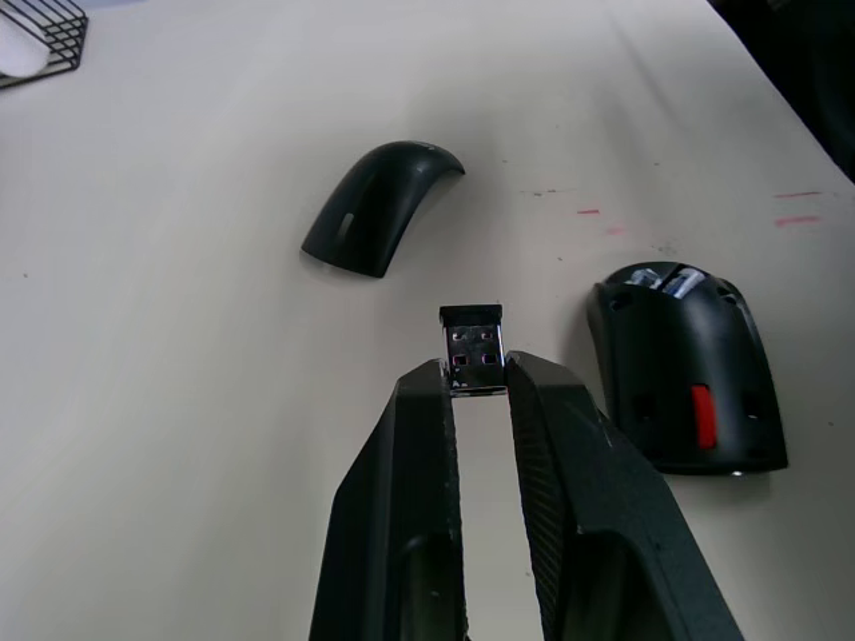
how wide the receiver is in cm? approximately 1.1 centimetres
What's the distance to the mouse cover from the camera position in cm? approximately 28.6 centimetres
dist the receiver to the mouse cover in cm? approximately 19.3 centimetres
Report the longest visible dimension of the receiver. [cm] approximately 1.9 centimetres
